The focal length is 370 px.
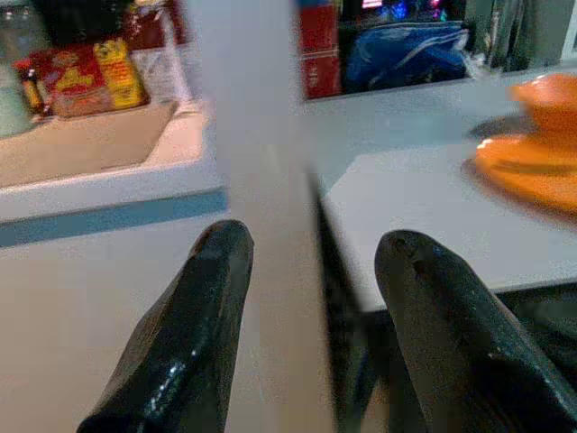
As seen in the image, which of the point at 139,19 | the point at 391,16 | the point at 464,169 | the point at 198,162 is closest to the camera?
the point at 198,162

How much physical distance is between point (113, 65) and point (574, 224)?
27.85 inches

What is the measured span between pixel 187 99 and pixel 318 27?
40.1 centimetres

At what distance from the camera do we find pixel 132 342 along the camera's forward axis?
0.205 feet

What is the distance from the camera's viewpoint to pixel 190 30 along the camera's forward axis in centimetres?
30.3

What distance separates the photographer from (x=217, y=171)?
1.190 feet

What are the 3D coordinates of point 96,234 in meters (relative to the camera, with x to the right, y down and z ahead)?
(-0.211, 0.023, 0.402)

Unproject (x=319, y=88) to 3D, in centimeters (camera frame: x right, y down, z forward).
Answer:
(7.9, -31.0, 91.3)

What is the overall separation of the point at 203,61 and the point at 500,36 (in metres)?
1.00

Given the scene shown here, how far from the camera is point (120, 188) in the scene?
36.8 centimetres

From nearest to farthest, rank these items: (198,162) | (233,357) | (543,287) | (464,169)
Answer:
(233,357) → (543,287) → (198,162) → (464,169)

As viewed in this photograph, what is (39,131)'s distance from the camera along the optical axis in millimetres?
664

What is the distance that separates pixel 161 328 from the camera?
61 mm

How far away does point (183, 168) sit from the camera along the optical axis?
35.8cm

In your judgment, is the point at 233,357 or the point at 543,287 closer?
the point at 233,357

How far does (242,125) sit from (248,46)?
0.226ft

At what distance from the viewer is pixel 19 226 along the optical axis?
0.39 m

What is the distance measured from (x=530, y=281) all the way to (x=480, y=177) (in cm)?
18.0

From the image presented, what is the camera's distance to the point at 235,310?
76mm

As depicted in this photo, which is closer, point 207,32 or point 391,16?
point 207,32

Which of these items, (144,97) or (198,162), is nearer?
(198,162)

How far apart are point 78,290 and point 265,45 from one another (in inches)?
14.05

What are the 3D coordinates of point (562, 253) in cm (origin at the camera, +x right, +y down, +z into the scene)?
(22.3, 3.3, 29.6)
